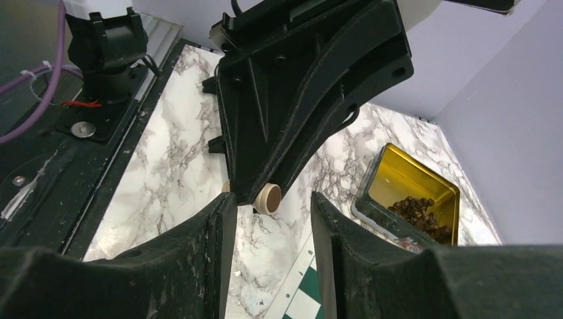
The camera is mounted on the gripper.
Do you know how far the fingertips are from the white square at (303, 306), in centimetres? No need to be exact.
Roughly 28 cm.
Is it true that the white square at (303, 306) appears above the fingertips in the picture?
No.
